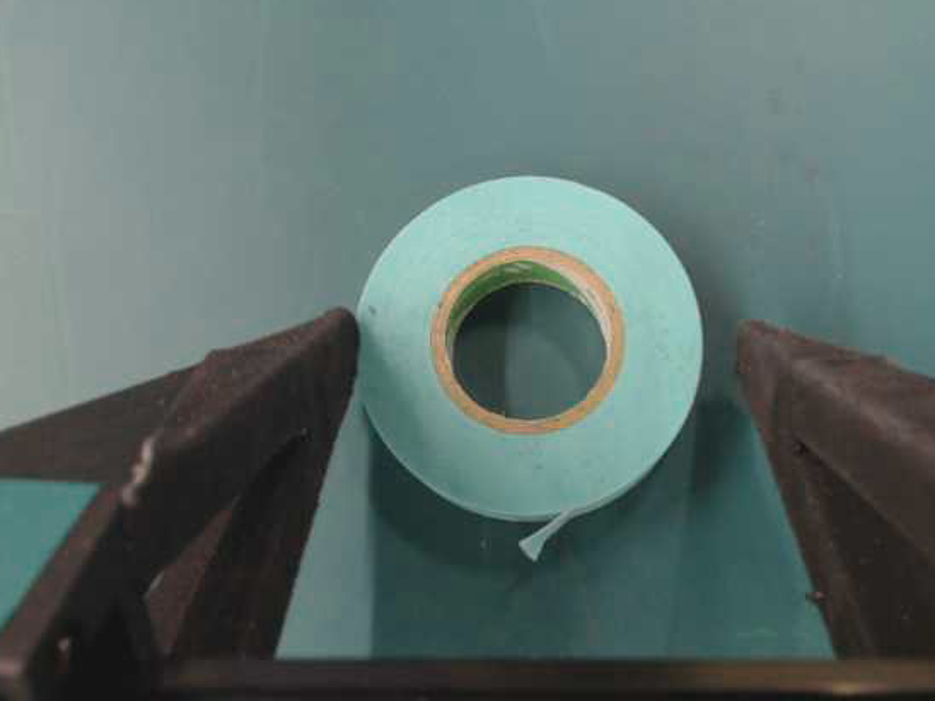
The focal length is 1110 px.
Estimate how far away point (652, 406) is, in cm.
16.8
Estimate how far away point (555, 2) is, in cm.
20.0
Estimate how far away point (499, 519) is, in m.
0.174
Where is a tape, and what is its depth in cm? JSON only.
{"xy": [557, 232], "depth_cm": 17.5}
